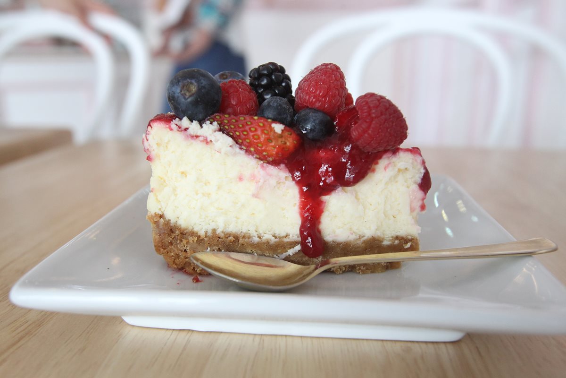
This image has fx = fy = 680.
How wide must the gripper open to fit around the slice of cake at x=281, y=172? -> 7.0 centimeters
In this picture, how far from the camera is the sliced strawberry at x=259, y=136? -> 24.6 centimeters
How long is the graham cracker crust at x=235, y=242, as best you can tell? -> 10.1 centimeters
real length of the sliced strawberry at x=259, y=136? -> 3.3 centimeters
